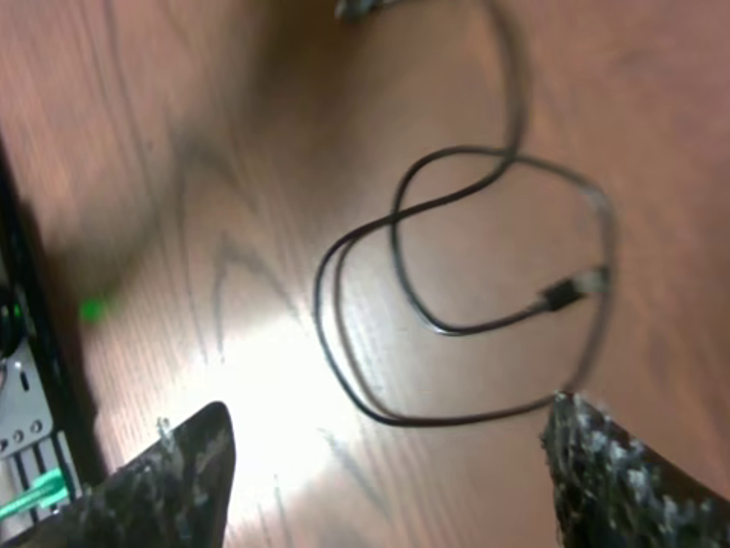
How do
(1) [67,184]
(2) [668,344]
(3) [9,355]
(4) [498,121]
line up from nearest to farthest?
(2) [668,344] → (4) [498,121] → (3) [9,355] → (1) [67,184]

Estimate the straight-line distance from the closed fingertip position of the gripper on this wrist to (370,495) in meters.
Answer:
0.247

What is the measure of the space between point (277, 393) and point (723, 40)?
1.139ft

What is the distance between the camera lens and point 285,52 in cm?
35.8

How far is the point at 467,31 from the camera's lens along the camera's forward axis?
1.042ft

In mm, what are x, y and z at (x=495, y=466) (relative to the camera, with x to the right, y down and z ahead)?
(78, 116, 294)

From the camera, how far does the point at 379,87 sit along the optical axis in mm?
334

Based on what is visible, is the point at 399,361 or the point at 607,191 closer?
the point at 607,191

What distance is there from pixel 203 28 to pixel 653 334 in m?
0.381

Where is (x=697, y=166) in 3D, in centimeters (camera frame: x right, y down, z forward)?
(18.8, -6.1, 27.2)

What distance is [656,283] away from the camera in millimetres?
274

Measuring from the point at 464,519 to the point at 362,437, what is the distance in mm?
79

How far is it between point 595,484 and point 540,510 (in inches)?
9.59

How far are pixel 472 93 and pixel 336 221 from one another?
0.121 meters

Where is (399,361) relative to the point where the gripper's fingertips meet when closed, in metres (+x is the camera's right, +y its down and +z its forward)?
(0.020, 0.022, 0.222)

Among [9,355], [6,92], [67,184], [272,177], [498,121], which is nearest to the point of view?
[498,121]

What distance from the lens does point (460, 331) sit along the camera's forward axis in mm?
306

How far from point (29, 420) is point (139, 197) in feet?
0.607

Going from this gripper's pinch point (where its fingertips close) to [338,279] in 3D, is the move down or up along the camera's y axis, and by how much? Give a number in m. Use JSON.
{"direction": "up", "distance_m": 0.031}

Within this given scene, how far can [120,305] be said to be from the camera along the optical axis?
389 mm

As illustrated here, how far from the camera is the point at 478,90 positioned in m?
0.313

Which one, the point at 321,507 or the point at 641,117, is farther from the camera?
the point at 321,507

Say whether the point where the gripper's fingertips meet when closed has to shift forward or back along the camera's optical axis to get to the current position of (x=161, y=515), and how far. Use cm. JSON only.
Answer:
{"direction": "back", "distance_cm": 2.3}

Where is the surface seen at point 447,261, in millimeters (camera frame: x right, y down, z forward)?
(53, -8, 312)

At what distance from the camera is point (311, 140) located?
0.347 m

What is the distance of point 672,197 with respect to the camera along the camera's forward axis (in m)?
0.274
